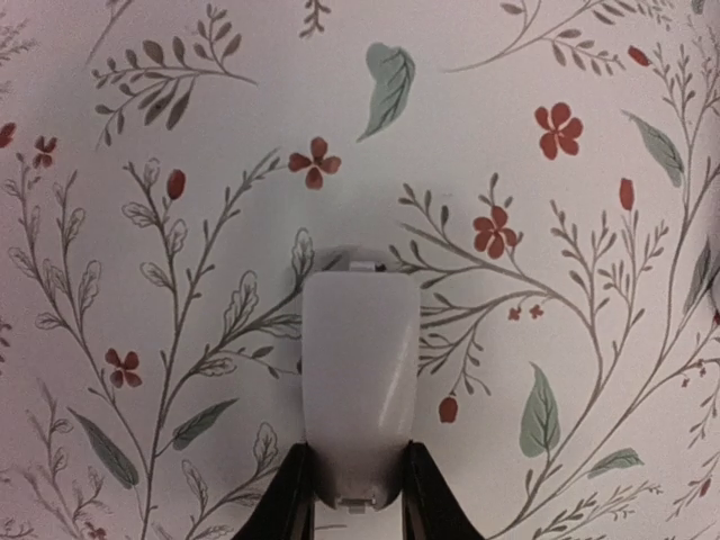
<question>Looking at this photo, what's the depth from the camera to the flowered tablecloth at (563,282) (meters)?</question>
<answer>About 0.097 meters from the camera.</answer>
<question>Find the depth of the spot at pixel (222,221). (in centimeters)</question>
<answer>Looks like 9.6 centimeters.</answer>
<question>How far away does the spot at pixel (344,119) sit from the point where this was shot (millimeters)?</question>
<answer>Maybe 93 millimeters.</answer>
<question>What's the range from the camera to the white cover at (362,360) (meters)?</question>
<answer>0.084 meters or so.</answer>
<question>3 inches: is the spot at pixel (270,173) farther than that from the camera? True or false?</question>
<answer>True</answer>
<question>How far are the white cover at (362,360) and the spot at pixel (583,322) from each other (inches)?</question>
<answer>~2.6 inches</answer>
